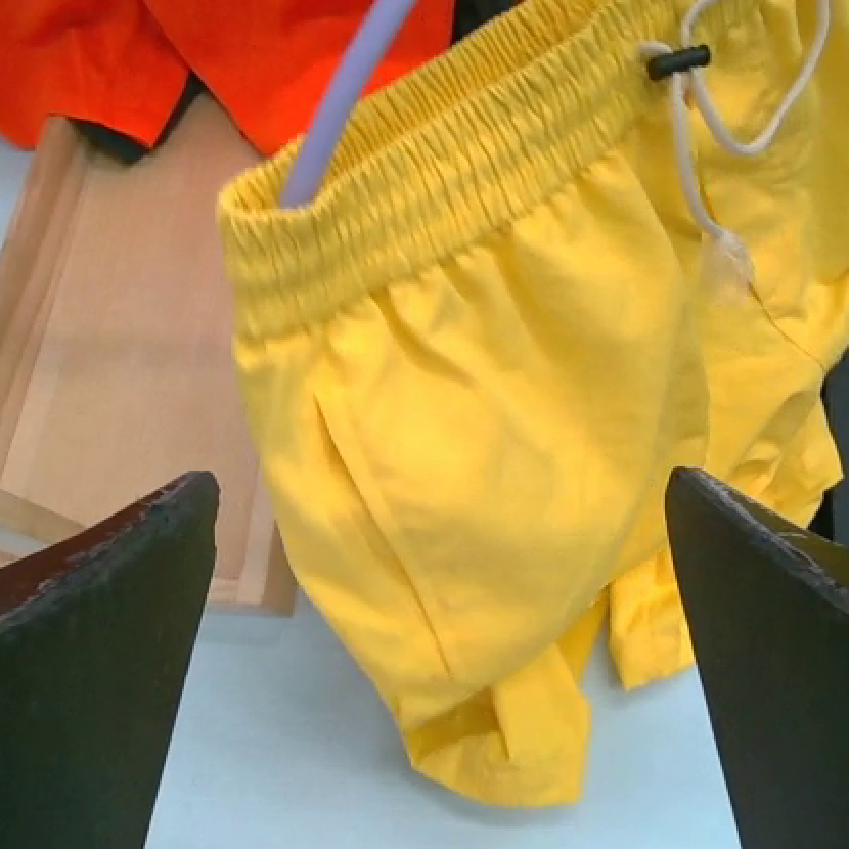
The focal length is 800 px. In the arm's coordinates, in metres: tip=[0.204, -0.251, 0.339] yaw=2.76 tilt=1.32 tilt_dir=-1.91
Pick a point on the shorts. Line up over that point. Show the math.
Shorts: at (487, 342)
Spot straight below the gripper: (530, 642)
Gap right in the image ≈ -0.005 m
Gap up in the image ≈ 0.102 m
Image right, in the arm's axes = (cos(yaw), sin(yaw)) = (cos(2.76), sin(2.76)) = (-0.928, 0.372)
Image up, in the arm's axes = (-sin(yaw), cos(yaw)) = (-0.372, -0.928)
Move = gap right * image right + gap up * image up = -0.005 * (-0.928, 0.372) + 0.102 * (-0.372, -0.928) = (-0.033, -0.097) m
Goal = tip + move = (0.204, -0.251) + (-0.033, -0.097) = (0.171, -0.348) m
Distance to move = sqrt((-0.033)^2 + (-0.097)^2) = 0.102 m
Lined up before the move (within 0.02 m)? 0.102 >= 0.02, so no
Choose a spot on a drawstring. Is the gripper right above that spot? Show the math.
Drawstring: at (682, 62)
Spot straight below the gripper: (530, 642)
Gap right in the image ≈ 0.076 m
Gap up in the image ≈ 0.188 m
Image right, in the arm's axes = (cos(yaw), sin(yaw)) = (cos(2.76), sin(2.76)) = (-0.928, 0.372)
Image up, in the arm's axes = (-sin(yaw), cos(yaw)) = (-0.372, -0.928)
Move = gap right * image right + gap up * image up = 0.076 * (-0.928, 0.372) + 0.188 * (-0.372, -0.928) = (-0.140, -0.146) m
Goal = tip + move = (0.204, -0.251) + (-0.140, -0.146) = (0.064, -0.397) m
Distance to move = sqrt((-0.140)^2 + (-0.146)^2) = 0.202 m
Lined up (within 0.02 m)? 0.202 >= 0.02, so no
